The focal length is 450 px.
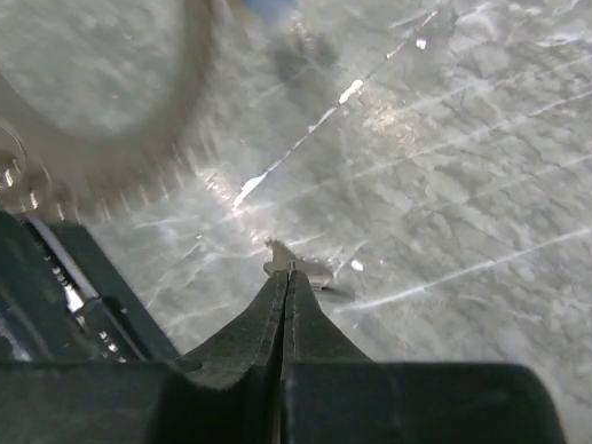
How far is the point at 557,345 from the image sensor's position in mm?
251

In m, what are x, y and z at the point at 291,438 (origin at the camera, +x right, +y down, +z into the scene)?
(0.000, 0.015, 0.031)

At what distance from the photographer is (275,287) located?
0.417 ft

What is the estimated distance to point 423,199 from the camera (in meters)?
0.273

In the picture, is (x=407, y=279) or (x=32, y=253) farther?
(x=32, y=253)

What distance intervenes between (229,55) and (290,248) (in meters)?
0.139

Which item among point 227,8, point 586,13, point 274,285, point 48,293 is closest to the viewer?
point 274,285

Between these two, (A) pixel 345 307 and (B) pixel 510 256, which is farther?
(A) pixel 345 307

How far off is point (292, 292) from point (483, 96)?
206 mm

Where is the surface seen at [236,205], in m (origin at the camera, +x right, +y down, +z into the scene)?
(-0.040, -0.011, 0.304)

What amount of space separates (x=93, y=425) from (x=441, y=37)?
29.2cm

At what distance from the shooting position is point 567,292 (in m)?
0.251

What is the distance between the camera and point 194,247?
31.1 cm

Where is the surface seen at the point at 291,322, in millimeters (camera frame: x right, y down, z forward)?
(-1, 22, 99)

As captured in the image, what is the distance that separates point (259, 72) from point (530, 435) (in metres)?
0.298

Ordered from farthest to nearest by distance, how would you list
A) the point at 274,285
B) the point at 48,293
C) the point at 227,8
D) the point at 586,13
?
the point at 48,293 → the point at 227,8 → the point at 586,13 → the point at 274,285

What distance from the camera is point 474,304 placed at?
263 mm

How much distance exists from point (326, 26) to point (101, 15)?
17.3cm

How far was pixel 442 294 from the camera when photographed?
26.8 cm

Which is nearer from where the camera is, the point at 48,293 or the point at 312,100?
the point at 312,100

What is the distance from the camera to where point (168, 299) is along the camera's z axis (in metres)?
0.315

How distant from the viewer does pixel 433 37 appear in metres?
0.274

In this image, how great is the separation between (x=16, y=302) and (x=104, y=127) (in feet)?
0.495
